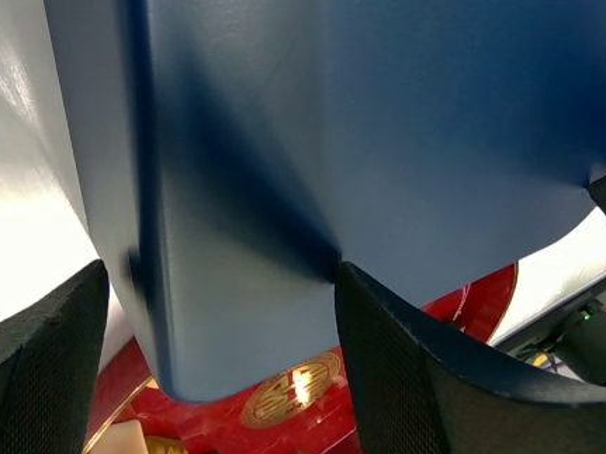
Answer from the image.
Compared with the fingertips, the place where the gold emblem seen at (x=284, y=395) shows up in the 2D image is lower.
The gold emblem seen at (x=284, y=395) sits 8.3 inches from the gripper's fingertips.
